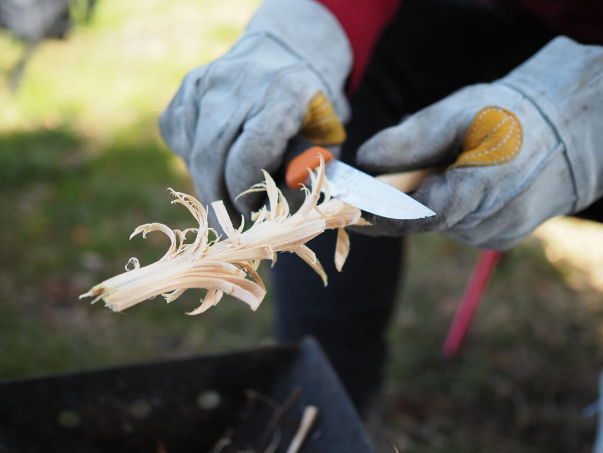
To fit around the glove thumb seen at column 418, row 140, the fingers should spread 32 millimetres.
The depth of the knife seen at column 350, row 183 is 404 millimetres.
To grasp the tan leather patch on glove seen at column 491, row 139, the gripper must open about 33 millimetres.
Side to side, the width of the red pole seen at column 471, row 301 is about 18 millimetres.
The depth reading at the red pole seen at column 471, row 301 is 744 millimetres.
